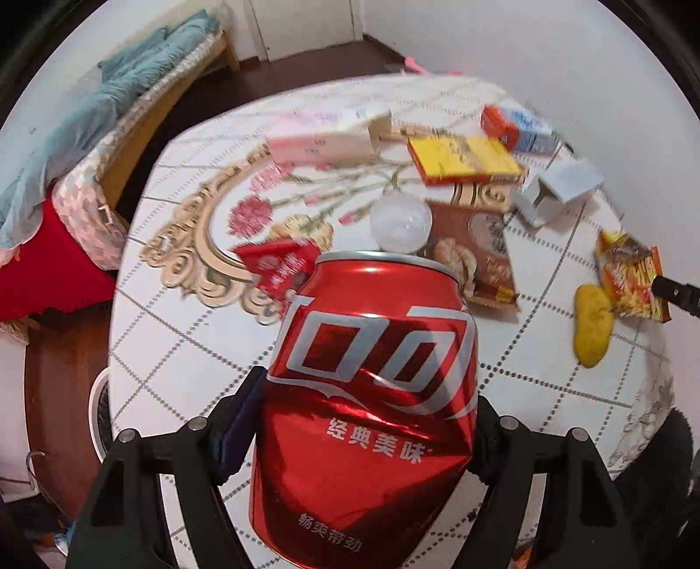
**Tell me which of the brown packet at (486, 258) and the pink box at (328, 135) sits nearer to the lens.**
the brown packet

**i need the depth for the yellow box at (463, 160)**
21.7 centimeters

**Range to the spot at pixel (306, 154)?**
25.3 centimeters

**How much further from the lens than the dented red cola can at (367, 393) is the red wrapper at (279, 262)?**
10.9 centimeters

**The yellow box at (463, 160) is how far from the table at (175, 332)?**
30.2 centimeters

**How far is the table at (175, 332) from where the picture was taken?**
18.9 centimeters

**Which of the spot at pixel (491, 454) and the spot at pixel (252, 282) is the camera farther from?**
the spot at pixel (252, 282)

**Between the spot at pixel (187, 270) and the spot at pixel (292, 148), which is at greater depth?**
the spot at pixel (292, 148)

